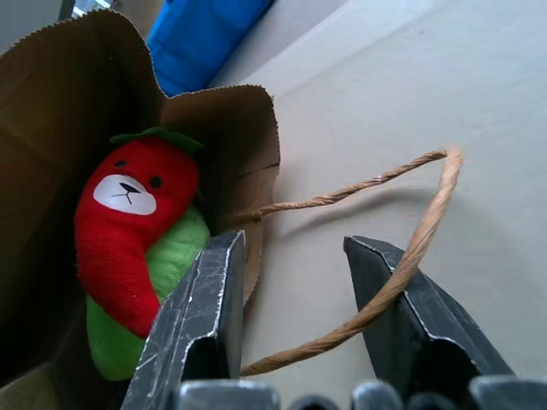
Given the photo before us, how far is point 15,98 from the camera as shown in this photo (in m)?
0.140

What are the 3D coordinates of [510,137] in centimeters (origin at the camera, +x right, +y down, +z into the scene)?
(7.7, -2.2, 10.6)

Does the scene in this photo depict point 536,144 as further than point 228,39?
No

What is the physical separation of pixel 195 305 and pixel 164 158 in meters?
0.120

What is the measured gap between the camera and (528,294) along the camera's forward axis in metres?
0.086

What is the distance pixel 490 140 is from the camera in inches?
4.33

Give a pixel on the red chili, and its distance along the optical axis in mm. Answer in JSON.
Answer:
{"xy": [125, 226], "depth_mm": 147}

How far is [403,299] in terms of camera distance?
0.222ft

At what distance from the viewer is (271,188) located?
166 mm

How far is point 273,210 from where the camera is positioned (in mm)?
159

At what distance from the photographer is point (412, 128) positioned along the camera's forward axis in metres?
0.133

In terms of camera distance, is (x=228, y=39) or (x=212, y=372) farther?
(x=228, y=39)

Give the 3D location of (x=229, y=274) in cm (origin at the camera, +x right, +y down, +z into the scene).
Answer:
(-0.8, 1.5, 7.2)

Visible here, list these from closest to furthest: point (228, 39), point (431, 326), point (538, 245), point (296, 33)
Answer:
point (431, 326), point (538, 245), point (296, 33), point (228, 39)

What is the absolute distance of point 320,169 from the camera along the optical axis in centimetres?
16.4

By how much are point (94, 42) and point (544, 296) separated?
0.187 metres

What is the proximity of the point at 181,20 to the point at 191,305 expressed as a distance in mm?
362

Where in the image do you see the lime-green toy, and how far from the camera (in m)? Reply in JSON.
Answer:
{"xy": [178, 251], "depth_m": 0.162}
